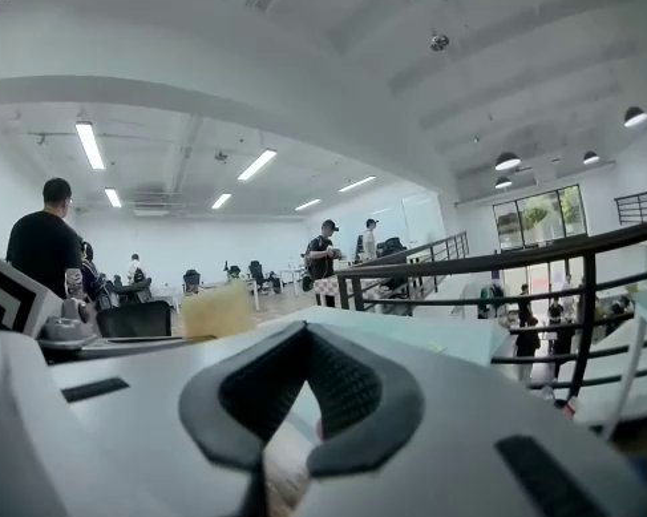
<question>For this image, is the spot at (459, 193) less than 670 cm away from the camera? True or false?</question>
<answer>True.</answer>
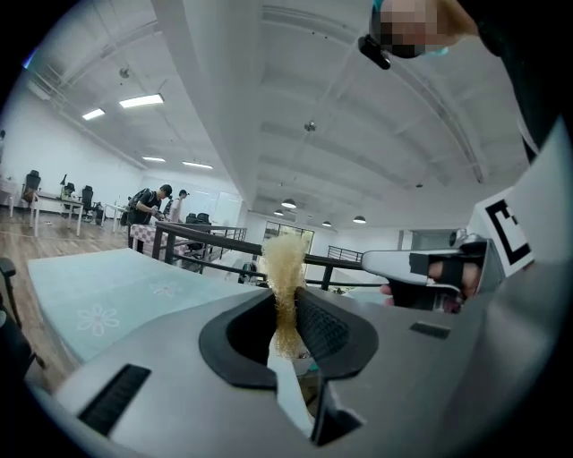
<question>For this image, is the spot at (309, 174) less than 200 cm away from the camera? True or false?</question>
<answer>False.</answer>
